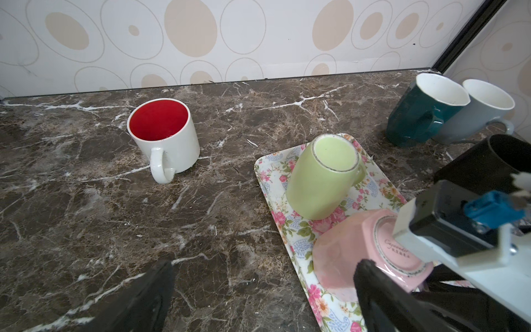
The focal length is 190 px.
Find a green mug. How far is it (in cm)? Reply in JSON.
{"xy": [322, 178], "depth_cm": 21.5}
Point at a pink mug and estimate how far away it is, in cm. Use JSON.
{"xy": [344, 253], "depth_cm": 18.4}
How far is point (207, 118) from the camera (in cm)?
38.7
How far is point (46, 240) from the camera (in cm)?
24.4
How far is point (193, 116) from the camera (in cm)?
38.7
